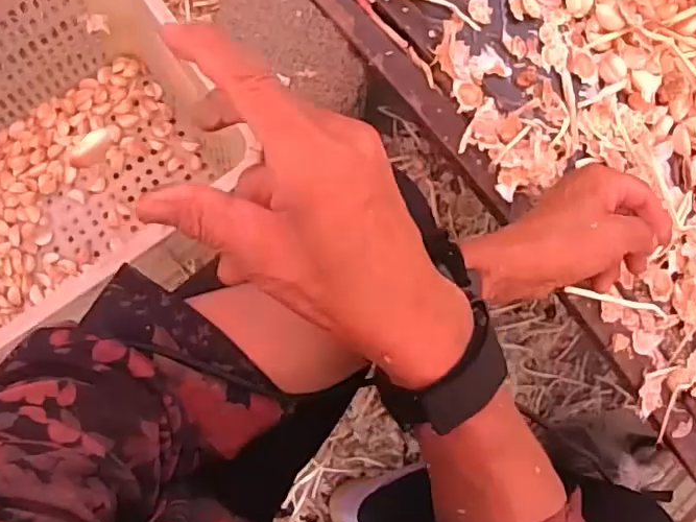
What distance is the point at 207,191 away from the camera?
245 mm

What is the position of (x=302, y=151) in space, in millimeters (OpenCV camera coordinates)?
(-16, -38, 223)

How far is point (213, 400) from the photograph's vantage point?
0.32m

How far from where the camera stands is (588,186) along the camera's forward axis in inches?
14.30

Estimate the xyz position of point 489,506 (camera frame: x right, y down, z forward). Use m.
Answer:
(0.068, 0.117, 0.285)

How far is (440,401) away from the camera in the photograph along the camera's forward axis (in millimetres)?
249

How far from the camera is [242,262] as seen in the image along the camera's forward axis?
246 mm

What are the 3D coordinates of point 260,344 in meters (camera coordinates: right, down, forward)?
(-0.045, 0.044, 0.338)

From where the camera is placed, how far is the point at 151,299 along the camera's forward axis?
1.055 ft

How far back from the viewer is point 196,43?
22.7cm

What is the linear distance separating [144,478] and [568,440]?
590 mm

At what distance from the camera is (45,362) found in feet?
0.84

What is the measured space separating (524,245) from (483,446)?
120 mm

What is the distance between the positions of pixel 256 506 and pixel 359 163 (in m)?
0.29

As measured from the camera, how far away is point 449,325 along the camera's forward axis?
0.25 metres
